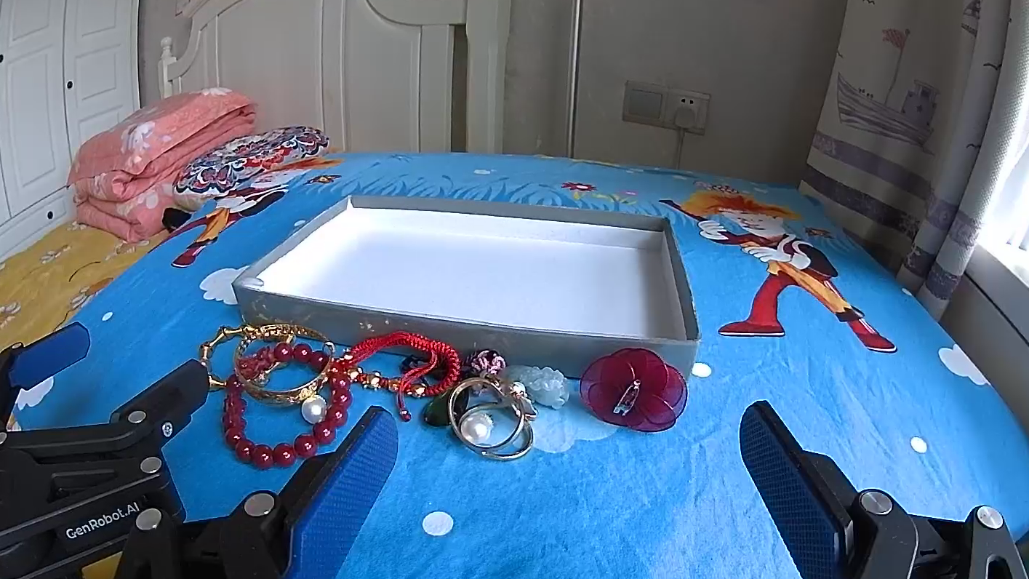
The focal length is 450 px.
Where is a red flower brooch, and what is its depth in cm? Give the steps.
Location: (630, 388)
Edges: (582, 375), (686, 401)
Size in the image = sqrt((686 - 582)^2 + (401 - 375)^2) = 107 px
True size: about 4.9 cm
Depth = focal length * true size / size in the image = 450 * 4.9 / 107 = 20.6 cm
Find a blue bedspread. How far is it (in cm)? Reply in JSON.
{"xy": [618, 549], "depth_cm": 15.3}
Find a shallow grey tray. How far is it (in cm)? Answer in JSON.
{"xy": [558, 286], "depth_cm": 31.2}
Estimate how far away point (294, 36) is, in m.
0.891
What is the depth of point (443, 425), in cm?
19.9
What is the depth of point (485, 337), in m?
0.224
